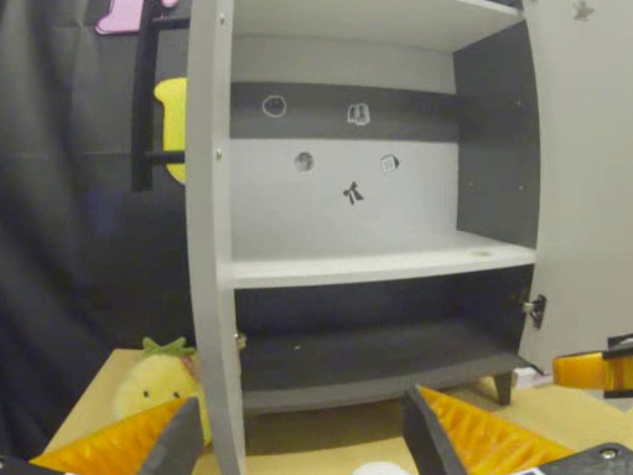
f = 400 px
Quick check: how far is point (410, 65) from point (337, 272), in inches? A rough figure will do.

21in

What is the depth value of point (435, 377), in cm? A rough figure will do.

54cm

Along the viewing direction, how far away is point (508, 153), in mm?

635mm

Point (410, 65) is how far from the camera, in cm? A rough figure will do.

73cm

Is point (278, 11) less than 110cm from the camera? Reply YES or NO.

YES

